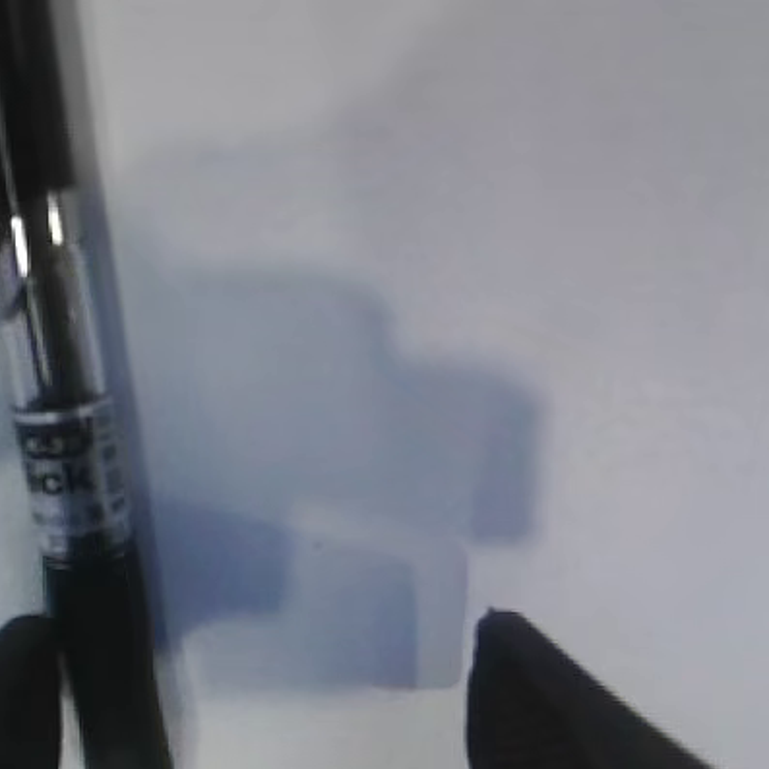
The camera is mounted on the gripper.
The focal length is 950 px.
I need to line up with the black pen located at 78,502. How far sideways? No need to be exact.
Left by 2 cm

